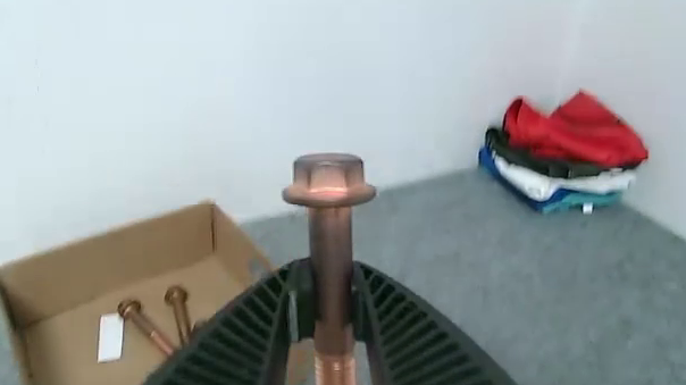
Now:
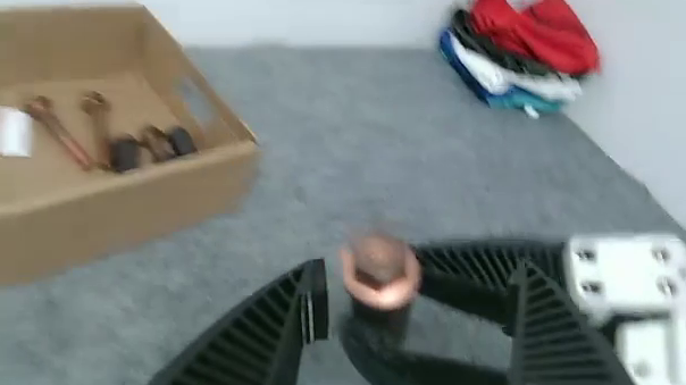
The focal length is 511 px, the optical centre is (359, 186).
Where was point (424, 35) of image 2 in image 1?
[462, 159]
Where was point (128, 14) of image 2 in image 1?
[200, 211]
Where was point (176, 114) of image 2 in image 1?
[247, 288]
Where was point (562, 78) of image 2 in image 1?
[612, 171]
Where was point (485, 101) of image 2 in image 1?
[537, 209]
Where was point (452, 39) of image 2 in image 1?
[491, 157]
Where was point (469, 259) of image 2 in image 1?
moved
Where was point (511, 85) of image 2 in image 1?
[560, 189]
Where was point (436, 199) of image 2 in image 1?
[507, 323]
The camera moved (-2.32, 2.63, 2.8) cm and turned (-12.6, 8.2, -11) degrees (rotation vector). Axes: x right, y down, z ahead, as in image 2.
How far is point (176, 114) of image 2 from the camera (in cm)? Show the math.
Same point in image 1: (247, 288)
Lens distortion: small
Without the rotation = (247, 288) rotated by (12.6, -8.2, 11) degrees = (162, 146)
Shift in y = 146 - 114 = 32 px
Pixels from centre = 146 - 186 = -40 px
Depth = (focal length * move down - pixels from centre * move ahead) / shift = (511 * 2.63 - (-40) * 2.8) / 32 = (1343.93 - (-112)) / 32 = 1455.93 / 32 = 45.5 cm
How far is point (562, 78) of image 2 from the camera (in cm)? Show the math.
Same point in image 1: (612, 171)
Lens distortion: small
Without the rotation = (612, 171) rotated by (12.6, -8.2, 11) degrees = (540, 101)
Shift in y = 101 - 78 = 23 px
Pixels from centre = 101 - 186 = -85 px
Depth = (focal length * move down - pixels from centre * move ahead) / shift = (511 * 2.63 - (-85) * 2.8) / 23 = (1343.93 - (-238)) / 23 = 1581.93 / 23 = 68.8 cm
